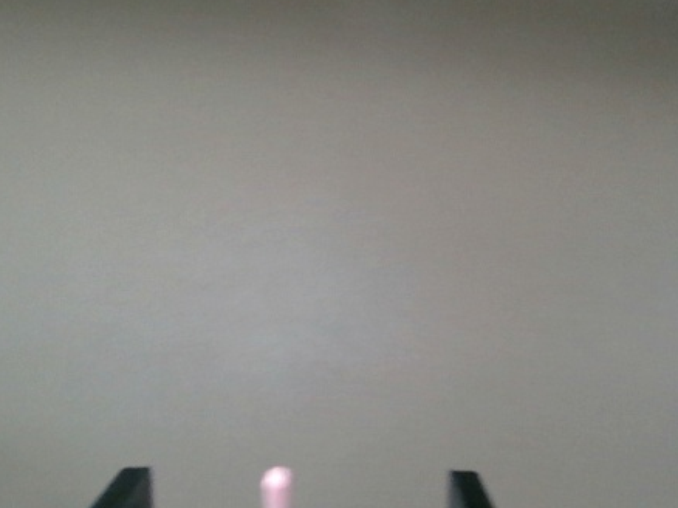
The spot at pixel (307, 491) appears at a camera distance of 15.7 in.
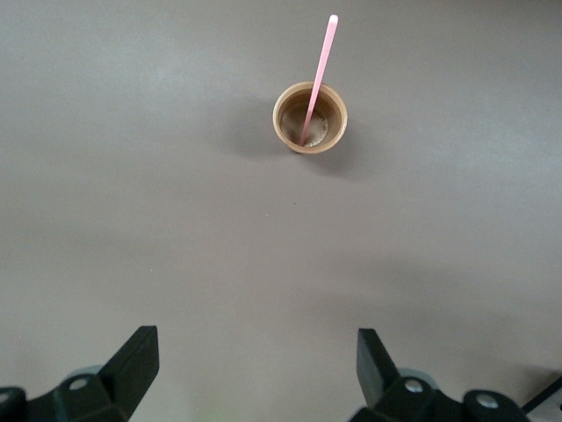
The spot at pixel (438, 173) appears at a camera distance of 20.2 in.
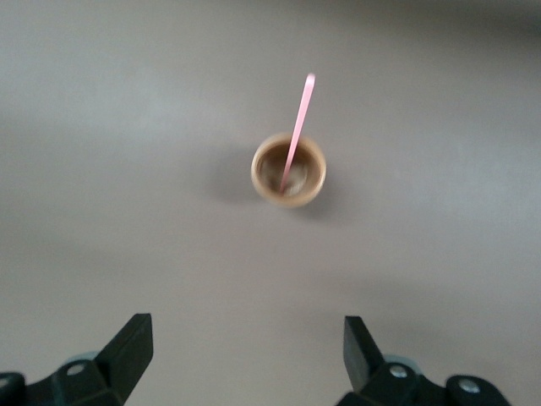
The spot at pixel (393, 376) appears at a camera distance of 4.0 in.
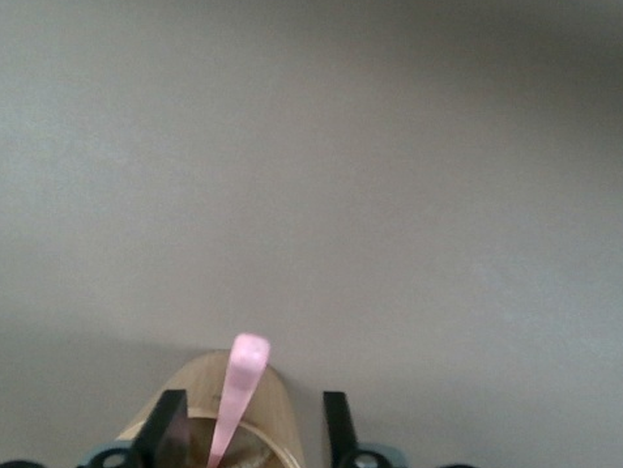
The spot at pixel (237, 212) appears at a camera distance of 12.2 in.
